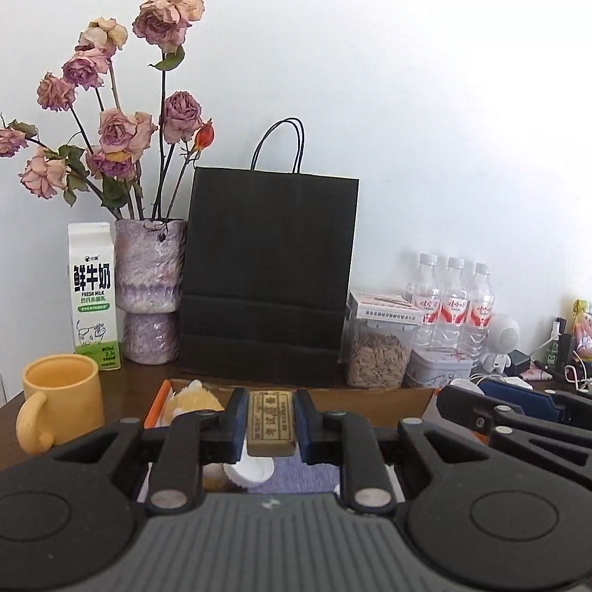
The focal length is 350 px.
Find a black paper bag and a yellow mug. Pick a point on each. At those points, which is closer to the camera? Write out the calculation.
Black paper bag: at (268, 279), depth: about 52.5 cm
Yellow mug: at (61, 400), depth: about 30.7 cm
Comparison: 30.7 < 52.5
Closer to the camera: yellow mug
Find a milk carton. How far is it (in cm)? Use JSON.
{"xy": [93, 296], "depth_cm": 48.1}
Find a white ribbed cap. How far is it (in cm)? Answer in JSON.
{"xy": [253, 471], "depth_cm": 25.6}
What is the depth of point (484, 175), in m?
0.57
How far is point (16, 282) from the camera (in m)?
0.65
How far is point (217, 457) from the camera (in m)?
0.09
